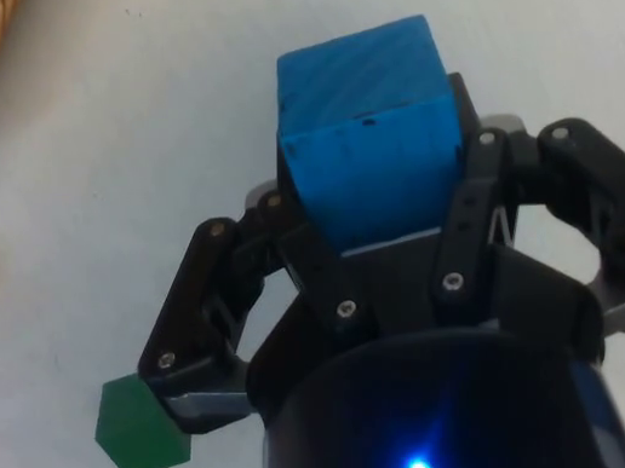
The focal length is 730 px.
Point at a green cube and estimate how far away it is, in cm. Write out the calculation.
Location: (143, 442)
Opposite edges: (103, 392), (166, 467)
Size in pixels = √((166 − 103)² + (467 − 392)²) = 98 px
Actual size ≈ 6.9 cm
Depth = focal length × actual size ÷ size in pixels = 730 × 6.9 ÷ 98 = 51.4 cm
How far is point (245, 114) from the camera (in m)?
0.41
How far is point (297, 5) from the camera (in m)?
0.38
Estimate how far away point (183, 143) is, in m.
0.42
